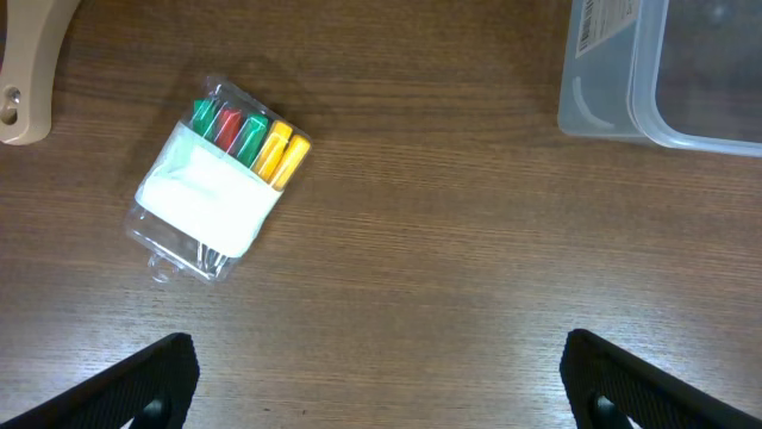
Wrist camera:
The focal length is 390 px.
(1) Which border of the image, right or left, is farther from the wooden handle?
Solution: right
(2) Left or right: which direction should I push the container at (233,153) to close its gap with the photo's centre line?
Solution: right
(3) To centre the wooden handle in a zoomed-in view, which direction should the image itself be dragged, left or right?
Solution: right
